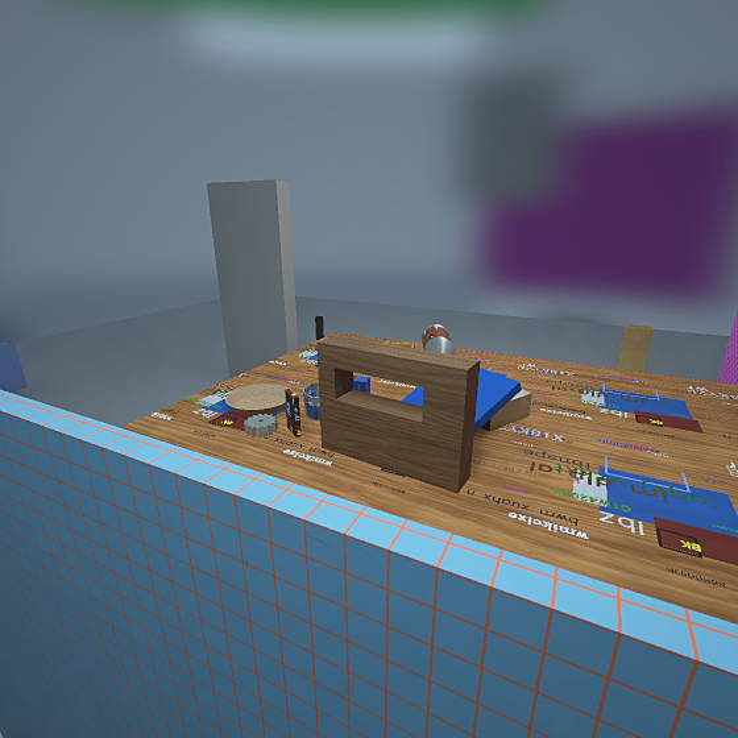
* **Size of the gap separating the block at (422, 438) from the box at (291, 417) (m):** 0.047 meters
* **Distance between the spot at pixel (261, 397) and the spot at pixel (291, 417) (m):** 0.161 meters
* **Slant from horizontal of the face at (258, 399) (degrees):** 1 degree
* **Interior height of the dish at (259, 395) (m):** 0.015 meters
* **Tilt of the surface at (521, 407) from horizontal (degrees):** 90 degrees
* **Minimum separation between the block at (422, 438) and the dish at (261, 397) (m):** 0.127 meters
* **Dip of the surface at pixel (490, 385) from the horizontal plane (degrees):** 25 degrees
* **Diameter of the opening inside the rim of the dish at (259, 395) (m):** 0.112 meters
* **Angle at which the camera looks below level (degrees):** 19 degrees
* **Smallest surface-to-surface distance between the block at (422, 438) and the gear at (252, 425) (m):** 0.090 meters
